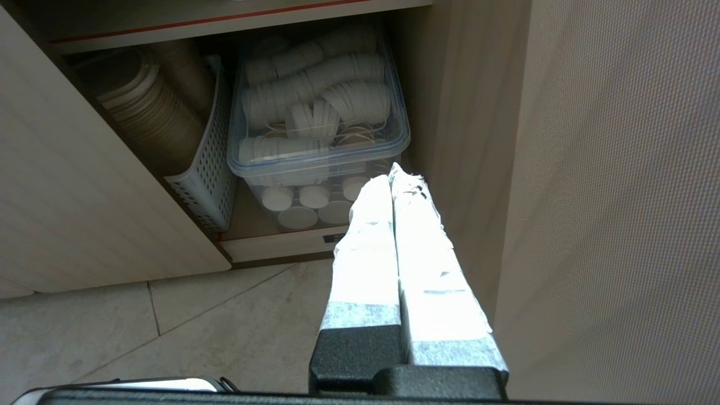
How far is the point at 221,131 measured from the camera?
0.744m

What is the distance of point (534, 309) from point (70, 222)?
673mm

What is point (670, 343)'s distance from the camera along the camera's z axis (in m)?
0.184

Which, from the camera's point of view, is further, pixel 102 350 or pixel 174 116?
pixel 102 350

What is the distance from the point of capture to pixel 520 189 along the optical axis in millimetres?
300

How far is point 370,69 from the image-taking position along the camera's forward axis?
2.358 ft

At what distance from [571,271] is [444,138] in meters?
0.261

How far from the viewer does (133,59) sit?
22.07 inches

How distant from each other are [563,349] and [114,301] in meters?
0.889

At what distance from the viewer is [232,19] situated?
453 mm

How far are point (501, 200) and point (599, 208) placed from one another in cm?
13.2

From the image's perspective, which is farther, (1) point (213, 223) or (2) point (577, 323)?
(1) point (213, 223)

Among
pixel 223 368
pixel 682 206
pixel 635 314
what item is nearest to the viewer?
pixel 682 206

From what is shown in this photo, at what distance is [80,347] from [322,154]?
0.676 meters

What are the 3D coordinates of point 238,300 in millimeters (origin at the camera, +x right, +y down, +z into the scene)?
(-267, 209, 783)

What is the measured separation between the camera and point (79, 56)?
1.870ft

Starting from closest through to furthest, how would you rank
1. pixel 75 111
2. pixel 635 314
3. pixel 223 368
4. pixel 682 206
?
pixel 682 206
pixel 635 314
pixel 75 111
pixel 223 368

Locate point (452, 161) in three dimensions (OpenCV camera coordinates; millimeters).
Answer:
(116, -54, 462)

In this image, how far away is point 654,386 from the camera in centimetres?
20.2

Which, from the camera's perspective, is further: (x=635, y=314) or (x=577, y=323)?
(x=577, y=323)

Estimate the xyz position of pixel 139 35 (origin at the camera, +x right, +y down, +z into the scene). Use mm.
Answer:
(-282, -213, 453)

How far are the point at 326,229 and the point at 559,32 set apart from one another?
574 millimetres

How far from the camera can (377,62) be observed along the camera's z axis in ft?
2.387
